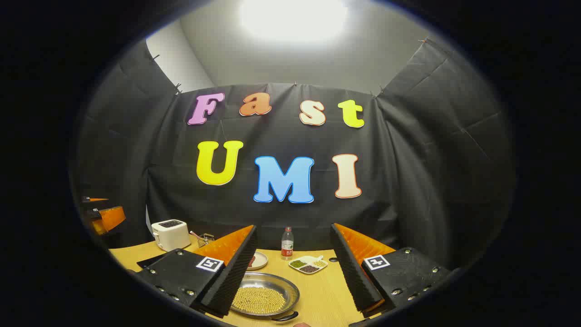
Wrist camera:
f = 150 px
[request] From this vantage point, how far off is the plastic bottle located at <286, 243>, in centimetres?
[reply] 63.4
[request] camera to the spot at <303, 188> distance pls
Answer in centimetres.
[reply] 83.5
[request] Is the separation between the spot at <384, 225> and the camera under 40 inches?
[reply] yes
